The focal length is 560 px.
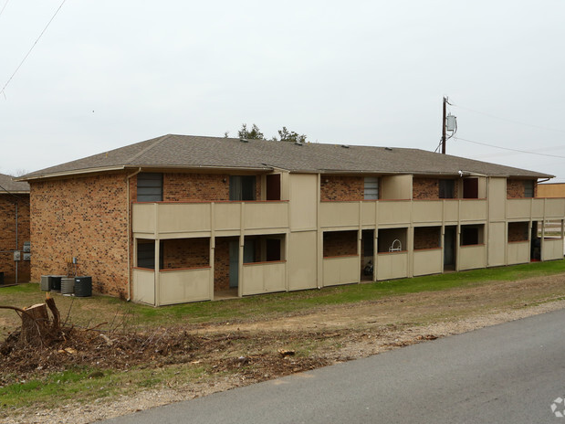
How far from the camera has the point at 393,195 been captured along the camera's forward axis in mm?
28404

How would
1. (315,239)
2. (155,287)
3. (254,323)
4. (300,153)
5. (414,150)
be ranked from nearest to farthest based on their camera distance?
1. (254,323)
2. (155,287)
3. (315,239)
4. (300,153)
5. (414,150)

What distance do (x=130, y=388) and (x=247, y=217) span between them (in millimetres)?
13692

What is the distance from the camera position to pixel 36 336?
1123 cm

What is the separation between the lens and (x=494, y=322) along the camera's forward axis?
13.4m

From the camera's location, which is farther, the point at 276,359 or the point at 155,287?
the point at 155,287

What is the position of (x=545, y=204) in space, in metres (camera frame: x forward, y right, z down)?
(34.35, 16.08, -0.47)

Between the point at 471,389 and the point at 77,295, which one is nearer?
the point at 471,389

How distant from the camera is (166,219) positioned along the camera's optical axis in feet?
65.4

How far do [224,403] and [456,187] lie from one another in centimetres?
2701

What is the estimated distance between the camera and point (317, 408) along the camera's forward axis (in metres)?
7.58

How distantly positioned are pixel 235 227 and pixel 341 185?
7.55 m

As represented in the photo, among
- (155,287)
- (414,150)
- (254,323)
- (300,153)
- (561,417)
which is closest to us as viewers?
(561,417)

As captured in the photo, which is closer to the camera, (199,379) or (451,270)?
(199,379)

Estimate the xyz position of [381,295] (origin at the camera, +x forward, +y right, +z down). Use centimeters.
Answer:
(2229, 395, 332)

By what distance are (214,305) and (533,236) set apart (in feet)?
83.0

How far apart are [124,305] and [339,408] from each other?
14042 millimetres

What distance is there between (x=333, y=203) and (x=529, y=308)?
425 inches

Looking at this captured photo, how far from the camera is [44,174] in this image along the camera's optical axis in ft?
82.9

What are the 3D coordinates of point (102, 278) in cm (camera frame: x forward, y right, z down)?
(2255, -723, 266)

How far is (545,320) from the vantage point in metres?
13.6

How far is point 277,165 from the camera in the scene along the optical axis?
24.2m

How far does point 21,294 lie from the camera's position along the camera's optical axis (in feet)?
74.8
